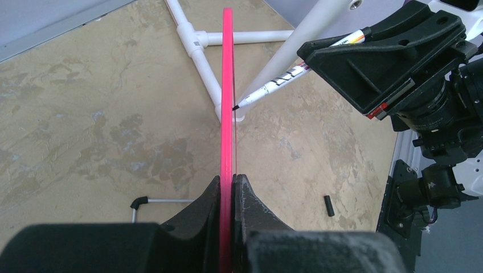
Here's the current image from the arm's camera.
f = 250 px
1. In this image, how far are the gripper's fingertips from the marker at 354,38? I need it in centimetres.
15.8
